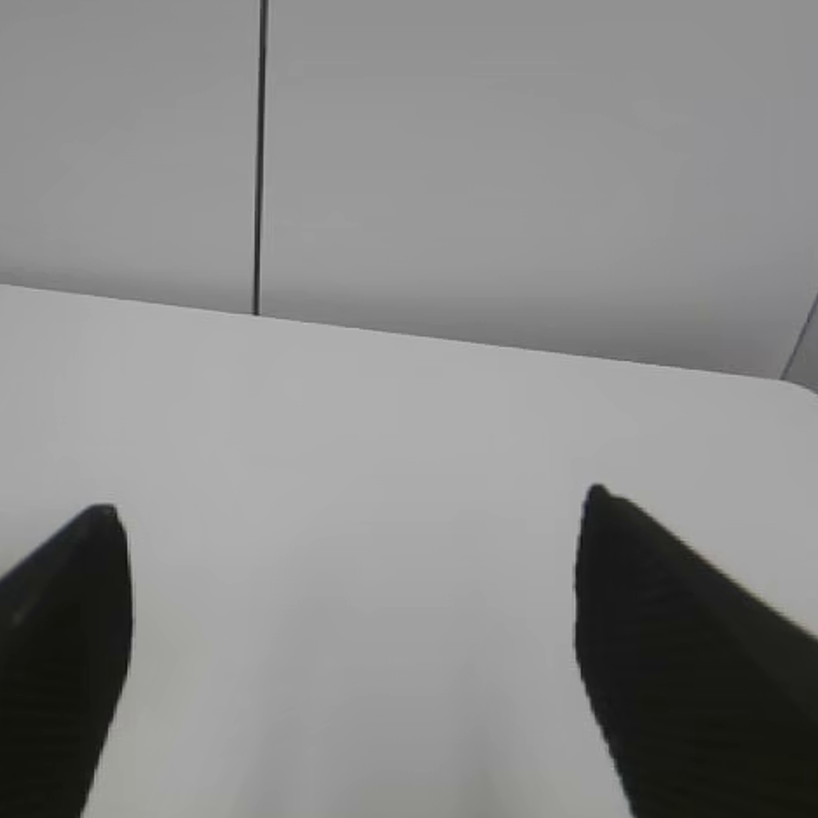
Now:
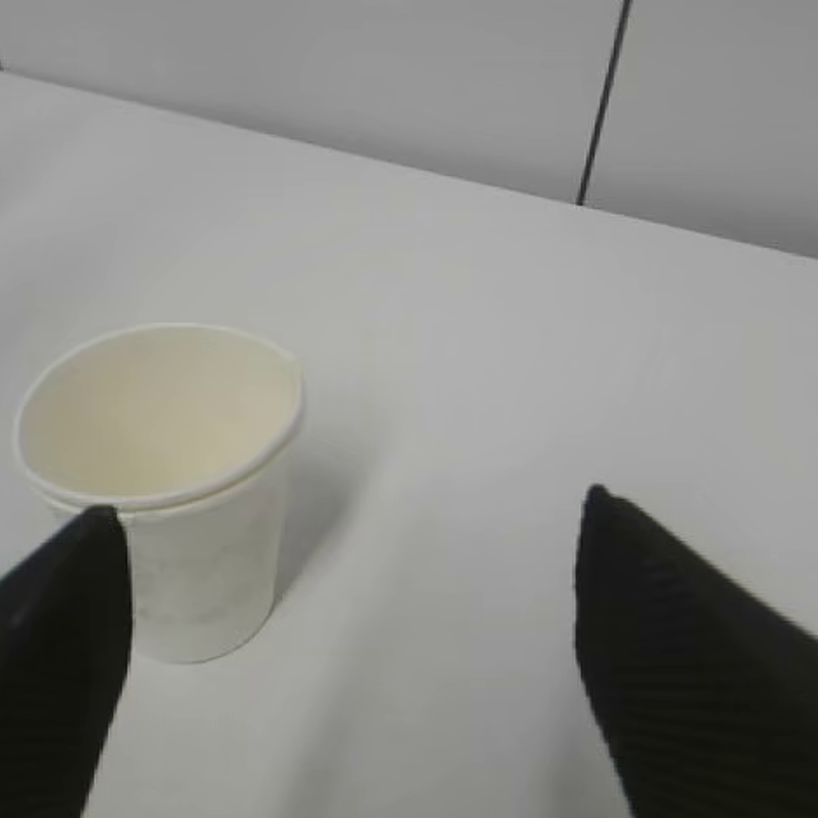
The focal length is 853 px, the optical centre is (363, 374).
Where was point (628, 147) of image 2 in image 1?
[289, 263]
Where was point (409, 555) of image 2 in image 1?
hidden
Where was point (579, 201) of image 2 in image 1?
[255, 311]
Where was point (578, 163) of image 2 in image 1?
[251, 278]
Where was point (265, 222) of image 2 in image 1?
out of view
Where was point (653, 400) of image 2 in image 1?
[320, 480]
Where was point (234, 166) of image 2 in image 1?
out of view
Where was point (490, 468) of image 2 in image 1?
[188, 564]
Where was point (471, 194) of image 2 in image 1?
[161, 315]
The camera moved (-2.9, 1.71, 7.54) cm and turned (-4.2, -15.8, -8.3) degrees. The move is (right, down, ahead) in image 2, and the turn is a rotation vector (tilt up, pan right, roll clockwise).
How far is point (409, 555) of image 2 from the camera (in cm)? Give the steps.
In image 1: hidden, so can't triangulate
Estimated depth ≈ 30.4 cm
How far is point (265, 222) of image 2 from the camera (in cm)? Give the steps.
In image 1: out of view, so can't triangulate
Estimated depth ≈ 47.0 cm
